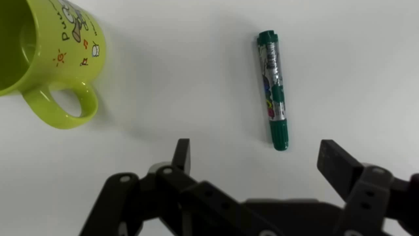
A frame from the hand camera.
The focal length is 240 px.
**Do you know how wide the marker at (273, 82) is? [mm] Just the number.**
18

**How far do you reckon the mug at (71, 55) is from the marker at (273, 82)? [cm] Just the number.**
17.3

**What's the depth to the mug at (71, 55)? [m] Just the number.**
0.176

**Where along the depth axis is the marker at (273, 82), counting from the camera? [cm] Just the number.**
23.4

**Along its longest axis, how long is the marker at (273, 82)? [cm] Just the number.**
12.0

